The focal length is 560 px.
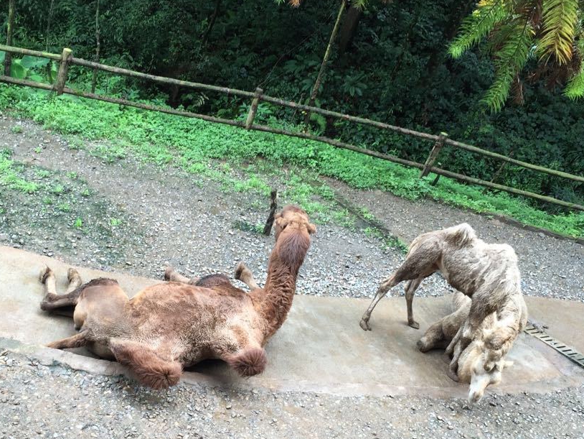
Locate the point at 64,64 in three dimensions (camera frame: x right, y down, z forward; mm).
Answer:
(-3805, -2589, 9416)

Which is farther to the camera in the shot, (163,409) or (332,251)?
(332,251)

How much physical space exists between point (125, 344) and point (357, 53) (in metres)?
12.9

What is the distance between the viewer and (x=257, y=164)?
966 centimetres

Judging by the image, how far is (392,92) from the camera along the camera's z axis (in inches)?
569

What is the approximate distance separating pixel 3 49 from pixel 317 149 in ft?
18.4

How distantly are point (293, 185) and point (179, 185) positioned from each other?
79.5 inches

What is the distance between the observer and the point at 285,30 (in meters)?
14.8

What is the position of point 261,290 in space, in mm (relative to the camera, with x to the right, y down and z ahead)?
(-261, 607, 4763)

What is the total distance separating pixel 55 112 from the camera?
884 cm

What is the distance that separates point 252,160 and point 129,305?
5933mm

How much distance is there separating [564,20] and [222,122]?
354 inches

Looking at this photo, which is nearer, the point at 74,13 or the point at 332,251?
the point at 332,251

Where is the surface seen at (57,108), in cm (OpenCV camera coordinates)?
(-376, -177, 897)

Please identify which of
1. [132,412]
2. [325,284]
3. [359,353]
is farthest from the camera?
[325,284]

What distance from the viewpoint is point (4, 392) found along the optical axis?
3.50 meters

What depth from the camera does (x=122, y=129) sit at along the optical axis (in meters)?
9.13

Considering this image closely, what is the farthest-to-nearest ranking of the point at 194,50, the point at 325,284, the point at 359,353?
the point at 194,50, the point at 325,284, the point at 359,353

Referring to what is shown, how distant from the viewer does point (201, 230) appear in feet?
22.6

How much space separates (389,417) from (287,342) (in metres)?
1.09

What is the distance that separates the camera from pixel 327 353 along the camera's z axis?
199 inches

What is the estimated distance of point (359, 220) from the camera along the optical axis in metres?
8.62

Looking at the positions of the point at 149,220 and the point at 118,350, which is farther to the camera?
the point at 149,220
